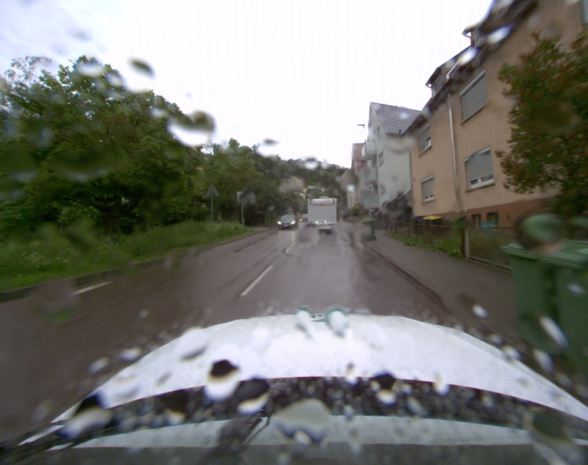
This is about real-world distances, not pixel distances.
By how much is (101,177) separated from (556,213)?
12.4 meters

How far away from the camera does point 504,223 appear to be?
8.45 meters

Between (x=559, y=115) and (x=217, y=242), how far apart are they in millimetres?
13250

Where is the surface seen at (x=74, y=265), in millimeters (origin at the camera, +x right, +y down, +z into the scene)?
(-5677, 799, 7848)

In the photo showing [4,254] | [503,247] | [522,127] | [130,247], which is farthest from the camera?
[130,247]

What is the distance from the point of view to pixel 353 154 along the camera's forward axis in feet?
145

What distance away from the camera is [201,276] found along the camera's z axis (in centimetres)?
714

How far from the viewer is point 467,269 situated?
5.99m

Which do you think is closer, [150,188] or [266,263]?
[266,263]

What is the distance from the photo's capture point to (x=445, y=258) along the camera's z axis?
24.4 ft

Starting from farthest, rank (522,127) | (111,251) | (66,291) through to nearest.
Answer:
(111,251)
(66,291)
(522,127)

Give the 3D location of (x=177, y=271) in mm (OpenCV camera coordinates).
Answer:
(-3117, 1019, 7896)

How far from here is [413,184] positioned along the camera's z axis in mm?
16790

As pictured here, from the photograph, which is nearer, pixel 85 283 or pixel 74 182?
pixel 85 283

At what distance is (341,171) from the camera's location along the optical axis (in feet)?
67.7

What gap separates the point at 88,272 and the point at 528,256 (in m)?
8.78

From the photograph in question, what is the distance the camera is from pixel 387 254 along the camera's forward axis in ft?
30.0

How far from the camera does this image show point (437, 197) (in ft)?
44.1

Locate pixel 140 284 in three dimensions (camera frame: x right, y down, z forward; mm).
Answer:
(-3480, 1138, 6800)

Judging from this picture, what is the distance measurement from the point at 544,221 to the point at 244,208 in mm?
24159

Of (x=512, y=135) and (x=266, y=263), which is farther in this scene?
(x=266, y=263)

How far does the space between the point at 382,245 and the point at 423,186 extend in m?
6.75

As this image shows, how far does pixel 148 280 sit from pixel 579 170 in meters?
8.47
